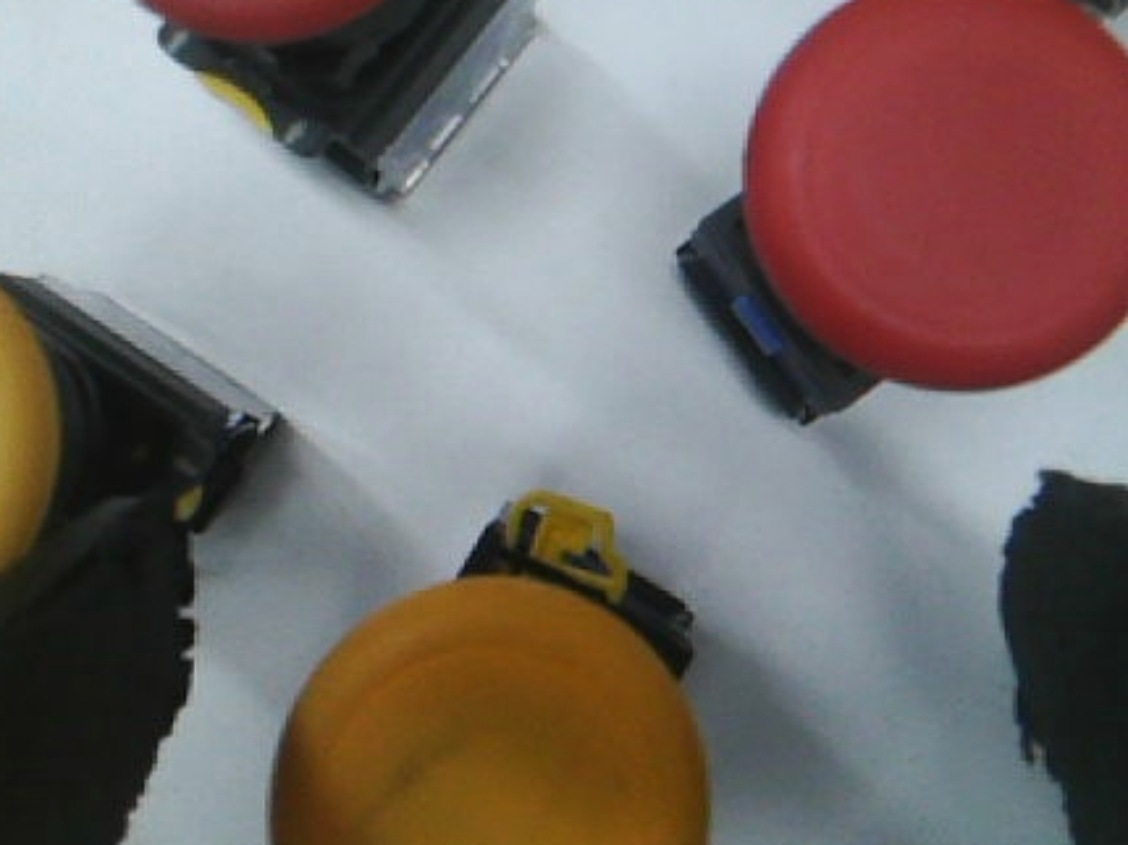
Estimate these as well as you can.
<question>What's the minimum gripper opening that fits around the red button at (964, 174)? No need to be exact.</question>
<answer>37 mm</answer>
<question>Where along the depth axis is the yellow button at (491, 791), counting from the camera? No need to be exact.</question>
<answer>109 mm</answer>
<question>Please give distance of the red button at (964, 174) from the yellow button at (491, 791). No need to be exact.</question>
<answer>67 mm</answer>
